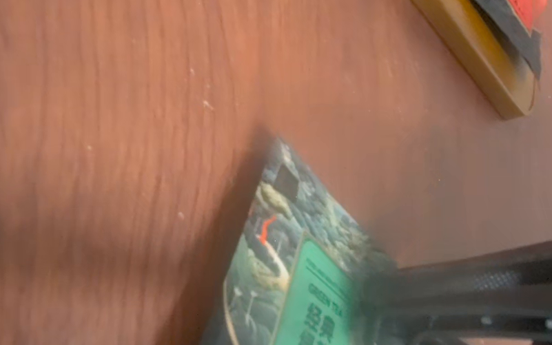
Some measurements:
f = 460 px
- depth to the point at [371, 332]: 0.155 m
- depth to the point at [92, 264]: 0.102 m
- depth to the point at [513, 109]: 0.261 m
